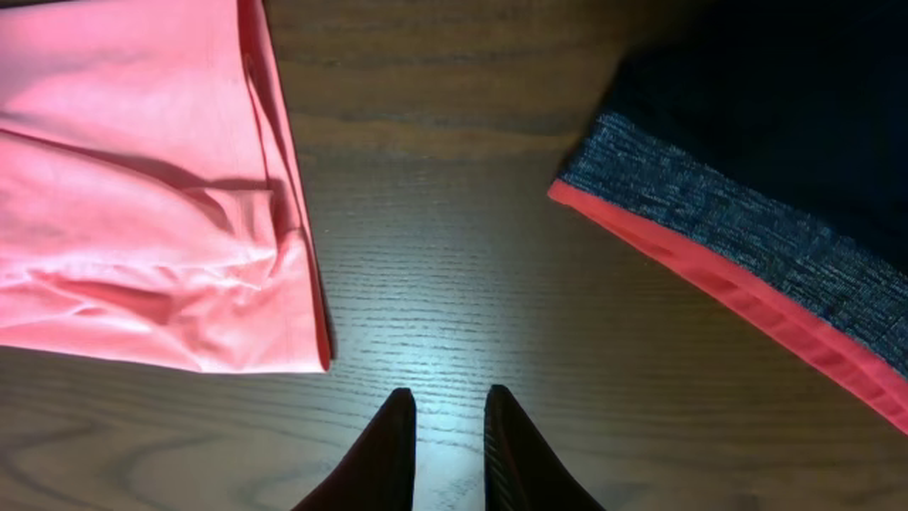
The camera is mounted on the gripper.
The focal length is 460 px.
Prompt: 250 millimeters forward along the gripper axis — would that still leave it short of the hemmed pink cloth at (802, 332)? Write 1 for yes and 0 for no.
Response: 0

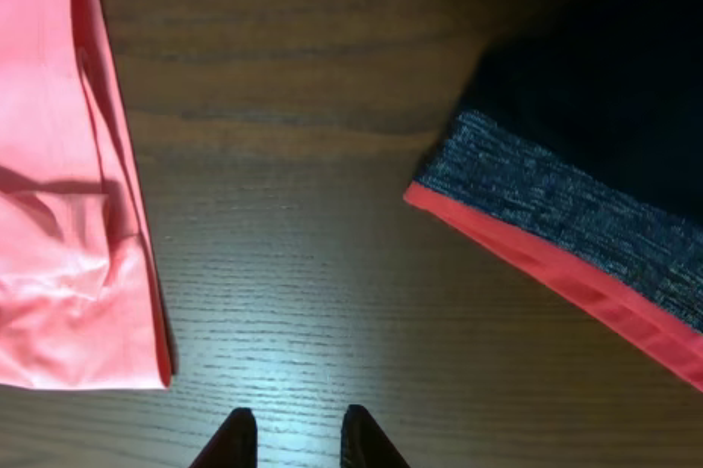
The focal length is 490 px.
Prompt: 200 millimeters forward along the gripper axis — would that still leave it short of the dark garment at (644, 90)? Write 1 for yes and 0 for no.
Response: 0

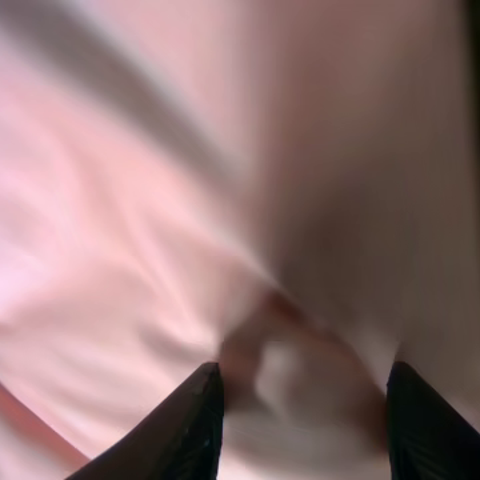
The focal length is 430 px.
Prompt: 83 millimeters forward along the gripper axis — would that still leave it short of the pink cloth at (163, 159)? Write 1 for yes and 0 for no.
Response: 0

